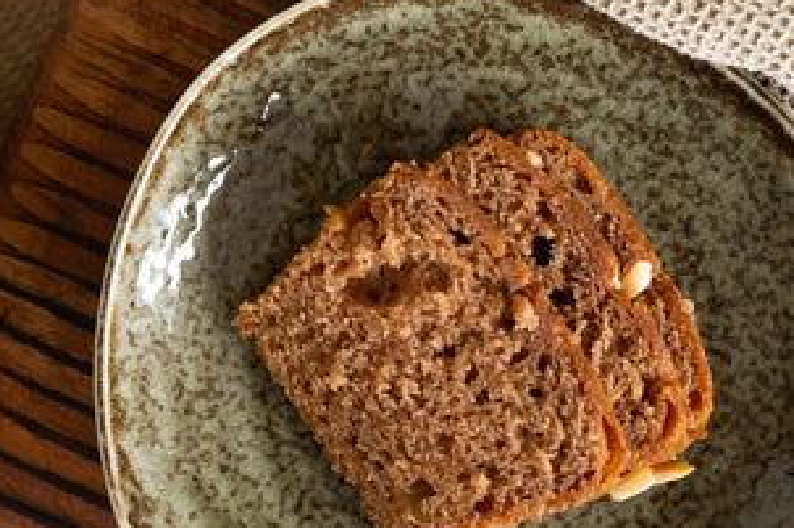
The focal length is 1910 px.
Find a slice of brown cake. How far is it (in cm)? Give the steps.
Location: (432, 371)
Endpoints: (327, 219), (542, 513)
Size in the image = sqrt((542 - 327)^2 + (513 - 219)^2) = 364 px
Actual size ≈ 8.5 cm
Depth = focal length * actual size / size in the image = 1910 * 8.5 / 364 = 44.6 cm
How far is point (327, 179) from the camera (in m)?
0.459
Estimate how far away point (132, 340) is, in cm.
45.0
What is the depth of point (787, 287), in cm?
46.1
